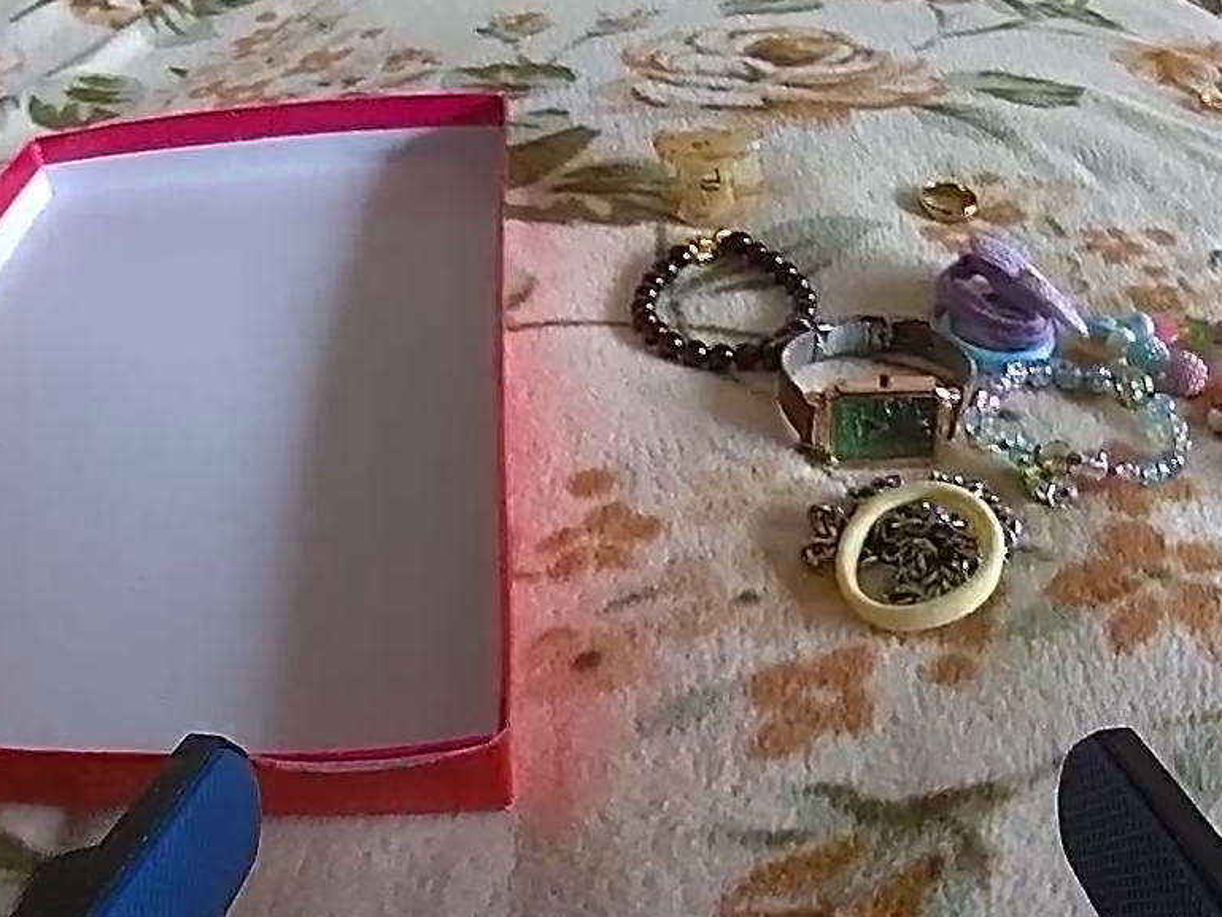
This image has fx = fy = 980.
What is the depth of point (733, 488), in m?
0.247
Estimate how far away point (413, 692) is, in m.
0.206
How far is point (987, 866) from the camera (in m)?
0.166
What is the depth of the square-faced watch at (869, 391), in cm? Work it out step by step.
Actual size ≈ 5.1 cm
Edge pixels: (779, 391), (968, 391)
Size in the image = 968 - 779 = 189 px
Depth = focal length · actual size / size in the image = 980 · 5.1 / 189 = 26.4 cm
